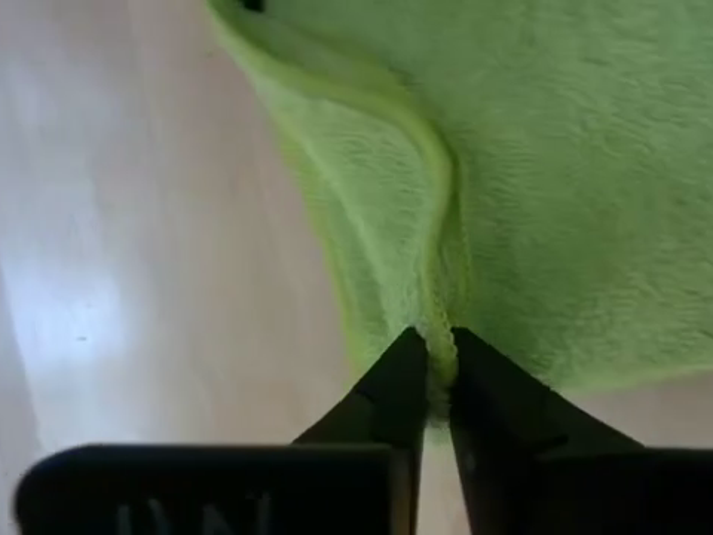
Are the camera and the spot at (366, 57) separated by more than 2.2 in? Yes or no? yes
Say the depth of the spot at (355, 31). 13.9 cm
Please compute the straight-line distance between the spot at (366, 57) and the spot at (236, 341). 11.4 cm
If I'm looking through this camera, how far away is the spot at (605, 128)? 11.0 cm
